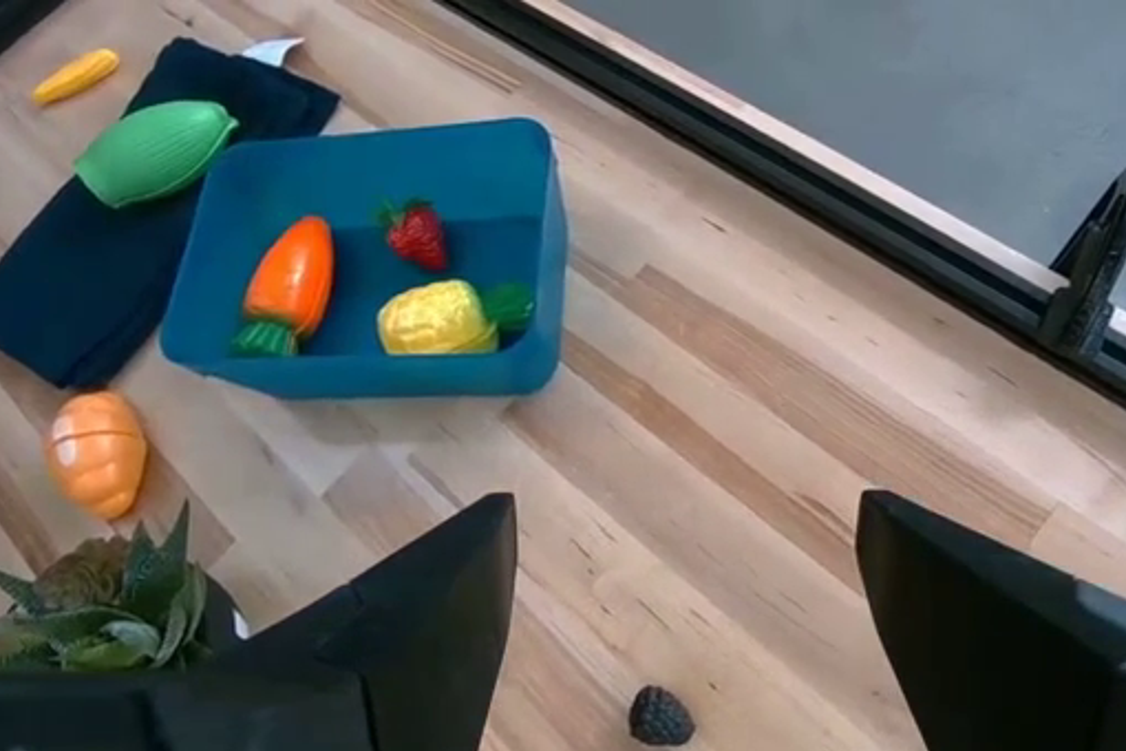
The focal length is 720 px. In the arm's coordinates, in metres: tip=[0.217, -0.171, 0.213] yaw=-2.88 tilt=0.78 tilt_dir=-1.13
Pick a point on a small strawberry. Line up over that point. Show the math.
Small strawberry: at (411, 230)
Where the gripper would land: (743, 639)
Error right in the image ~ -0.161 m
Error up in the image ~ 0.204 m
Image right, in the arm's axes = (cos(yaw), sin(yaw)) = (cos(-2.88), sin(-2.88)) = (-0.966, -0.259)
Image up, in the arm's axes = (-sin(yaw), cos(yaw)) = (0.259, -0.966)
Move = error right * image right + error up * image up = -0.161 * (-0.966, -0.259) + 0.204 * (0.259, -0.966) = (0.208, -0.155) m
Target = tip + move = (0.217, -0.171) + (0.208, -0.155) = (0.425, -0.326) m
Length of the move = sqrt(0.208**2 + (-0.155)**2) = 0.259 m
Lined up before the move (within 0.02 m)? 0.259 >= 0.02, so no
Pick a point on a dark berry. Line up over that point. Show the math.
Dark berry: at (661, 714)
Where the gripper would land: (743, 639)
Error right in the image ~ -0.034 m
Error up in the image ~ -0.030 m
Image right, in the arm's axes = (cos(yaw), sin(yaw)) = (cos(-2.88), sin(-2.88)) = (-0.966, -0.259)
Image up, in the arm's axes = (-sin(yaw), cos(yaw)) = (0.259, -0.966)
Move = error right * image right + error up * image up = -0.034 * (-0.966, -0.259) + (-0.030) * (0.259, -0.966) = (0.025, 0.038) m
Target = tip + move = (0.217, -0.171) + (0.025, 0.038) = (0.242, -0.133) m
Length of the move = sqrt(0.025**2 + 0.038**2) = 0.045 m
Lined up before the move (within 0.02 m)? 0.045 >= 0.02, so no
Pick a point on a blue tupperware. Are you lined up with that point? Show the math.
Blue tupperware: at (349, 365)
Where the gripper would land: (743, 639)
Error right in the image ~ -0.169 m
Error up in the image ~ 0.115 m
Image right, in the arm's axes = (cos(yaw), sin(yaw)) = (cos(-2.88), sin(-2.88)) = (-0.966, -0.259)
Image up, in the arm's axes = (-sin(yaw), cos(yaw)) = (0.259, -0.966)
Move = error right * image right + error up * image up = -0.169 * (-0.966, -0.259) + 0.115 * (0.259, -0.966) = (0.193, -0.067) m
Target = tip + move = (0.217, -0.171) + (0.193, -0.067) = (0.410, -0.238) m
Length of the move = sqrt(0.193**2 + (-0.067)**2) = 0.204 m
Lined up (within 0.02 m)? 0.204 >= 0.02, so no
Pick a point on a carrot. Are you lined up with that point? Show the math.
Carrot: at (288, 277)
Where the gripper would land: (743, 639)
Error right in the image ~ -0.225 m
Error up in the image ~ 0.179 m
Image right, in the arm's axes = (cos(yaw), sin(yaw)) = (cos(-2.88), sin(-2.88)) = (-0.966, -0.259)
Image up, in the arm's axes = (-sin(yaw), cos(yaw)) = (0.259, -0.966)
Move = error right * image right + error up * image up = -0.225 * (-0.966, -0.259) + 0.179 * (0.259, -0.966) = (0.264, -0.115) m
Target = tip + move = (0.217, -0.171) + (0.264, -0.115) = (0.481, -0.286) m
Length of the move = sqrt(0.264**2 + (-0.115)**2) = 0.288 m
Lined up (within 0.02 m)? 0.288 >= 0.02, so no
